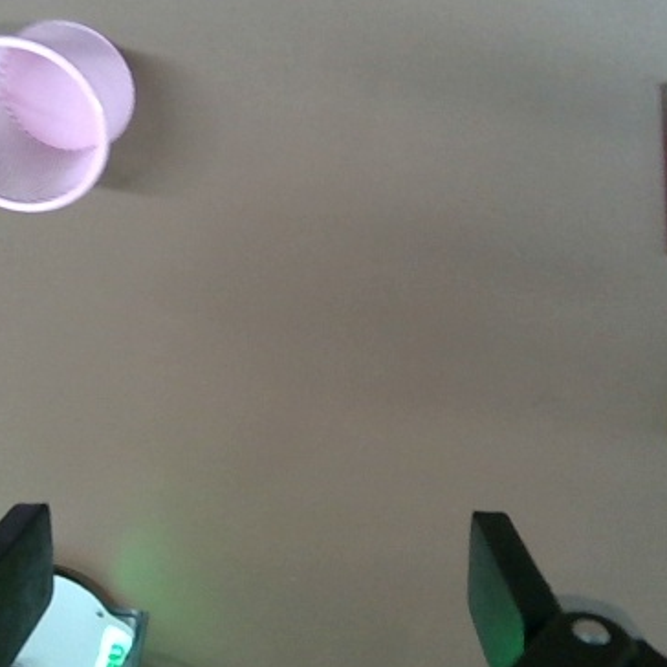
**Compute the left/right, up/down and forward/back components of the move to the pink cup near 17,121, in the hand frame.**
Left by 17.3 centimeters, up by 14.0 centimeters, forward by 29.7 centimeters

